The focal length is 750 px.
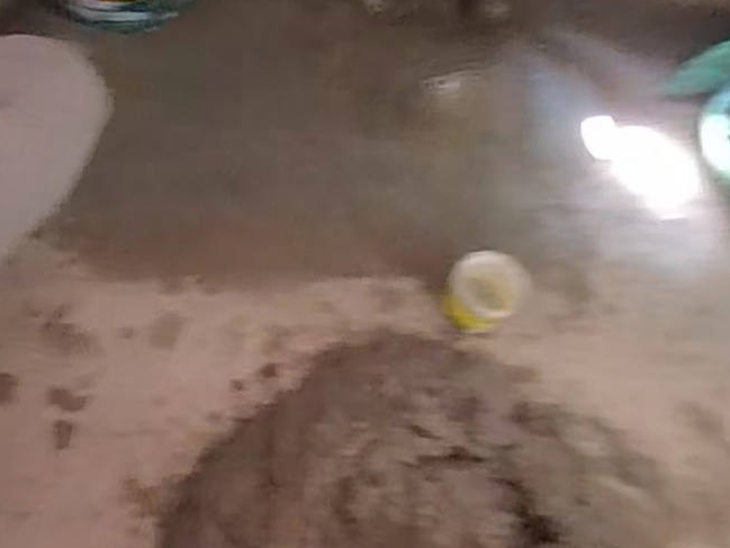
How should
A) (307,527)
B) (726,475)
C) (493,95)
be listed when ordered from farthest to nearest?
(493,95) > (726,475) > (307,527)

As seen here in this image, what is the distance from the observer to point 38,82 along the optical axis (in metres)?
0.563

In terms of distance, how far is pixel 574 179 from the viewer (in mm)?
1124

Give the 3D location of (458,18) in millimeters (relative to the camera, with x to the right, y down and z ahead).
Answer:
(143, -415, 1244)

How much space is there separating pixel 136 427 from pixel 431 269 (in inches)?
16.05

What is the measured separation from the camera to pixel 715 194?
3.779 feet

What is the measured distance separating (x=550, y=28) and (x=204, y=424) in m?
0.852

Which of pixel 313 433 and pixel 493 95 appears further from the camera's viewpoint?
pixel 493 95

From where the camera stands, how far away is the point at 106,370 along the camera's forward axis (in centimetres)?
83.8

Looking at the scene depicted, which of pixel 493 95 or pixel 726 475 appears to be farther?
pixel 493 95

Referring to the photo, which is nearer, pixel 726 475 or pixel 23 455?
pixel 23 455

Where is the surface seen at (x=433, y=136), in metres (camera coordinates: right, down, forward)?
(0.092, -0.200, 1.118)

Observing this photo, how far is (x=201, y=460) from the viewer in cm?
80.5

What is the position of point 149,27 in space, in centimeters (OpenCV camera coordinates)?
(-32.5, -36.9, 107.5)

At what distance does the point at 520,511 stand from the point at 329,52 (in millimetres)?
717

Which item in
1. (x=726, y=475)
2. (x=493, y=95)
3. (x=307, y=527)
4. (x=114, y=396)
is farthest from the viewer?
(x=493, y=95)

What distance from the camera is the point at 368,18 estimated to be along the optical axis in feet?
3.988

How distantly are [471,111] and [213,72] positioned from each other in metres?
0.394

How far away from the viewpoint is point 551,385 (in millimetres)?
954

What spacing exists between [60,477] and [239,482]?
0.625ft

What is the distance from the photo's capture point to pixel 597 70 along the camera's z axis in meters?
1.250

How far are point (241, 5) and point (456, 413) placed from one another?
737mm

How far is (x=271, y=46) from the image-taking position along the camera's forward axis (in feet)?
3.814
